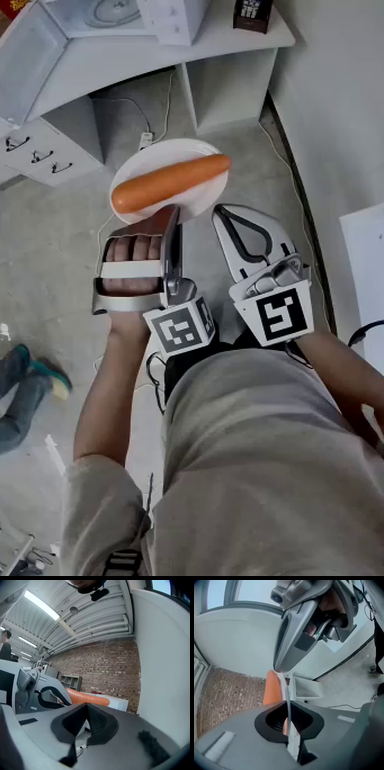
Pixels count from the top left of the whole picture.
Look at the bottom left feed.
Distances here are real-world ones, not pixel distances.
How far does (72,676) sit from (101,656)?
91.9 centimetres

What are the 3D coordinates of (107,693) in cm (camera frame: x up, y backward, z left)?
(-37.9, -110.9, -26.4)

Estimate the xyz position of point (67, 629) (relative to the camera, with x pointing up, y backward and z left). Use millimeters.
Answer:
(1464, -1358, 812)

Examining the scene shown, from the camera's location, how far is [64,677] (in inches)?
65.19

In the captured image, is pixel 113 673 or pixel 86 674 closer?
pixel 113 673

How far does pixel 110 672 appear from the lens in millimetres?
1199

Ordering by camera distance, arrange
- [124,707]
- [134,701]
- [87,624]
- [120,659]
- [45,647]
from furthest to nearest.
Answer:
1. [45,647]
2. [87,624]
3. [120,659]
4. [134,701]
5. [124,707]

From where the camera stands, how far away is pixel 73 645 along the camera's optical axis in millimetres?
1874

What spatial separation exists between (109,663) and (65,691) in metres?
1.24

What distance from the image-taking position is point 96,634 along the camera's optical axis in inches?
51.78

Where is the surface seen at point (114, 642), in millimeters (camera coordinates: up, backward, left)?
(859, -1359, -527)

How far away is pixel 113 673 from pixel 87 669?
0.63 metres

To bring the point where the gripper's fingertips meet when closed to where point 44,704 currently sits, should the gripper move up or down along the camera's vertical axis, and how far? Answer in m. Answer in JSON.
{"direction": "down", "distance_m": 0.019}

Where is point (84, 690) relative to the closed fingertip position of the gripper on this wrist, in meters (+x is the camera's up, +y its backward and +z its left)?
(-0.331, -1.231, 0.244)

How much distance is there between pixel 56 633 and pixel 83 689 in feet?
7.93

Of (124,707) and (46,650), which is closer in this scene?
(124,707)

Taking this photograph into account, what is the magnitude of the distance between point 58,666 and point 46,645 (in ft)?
5.24

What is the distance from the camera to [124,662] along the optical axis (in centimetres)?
113.8

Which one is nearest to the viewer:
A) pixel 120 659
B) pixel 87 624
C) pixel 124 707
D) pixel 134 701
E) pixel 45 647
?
pixel 124 707

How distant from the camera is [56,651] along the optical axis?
2.25 m

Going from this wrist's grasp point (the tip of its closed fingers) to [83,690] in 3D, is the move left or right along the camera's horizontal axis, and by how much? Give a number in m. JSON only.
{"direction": "left", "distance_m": 0.254}

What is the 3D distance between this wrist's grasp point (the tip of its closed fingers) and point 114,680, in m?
1.10

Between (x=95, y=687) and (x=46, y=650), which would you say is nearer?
(x=95, y=687)

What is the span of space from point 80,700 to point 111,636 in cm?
175.6

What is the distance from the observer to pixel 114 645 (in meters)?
1.33

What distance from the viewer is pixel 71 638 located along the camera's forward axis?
1527 millimetres

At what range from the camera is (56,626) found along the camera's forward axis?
1.32 metres
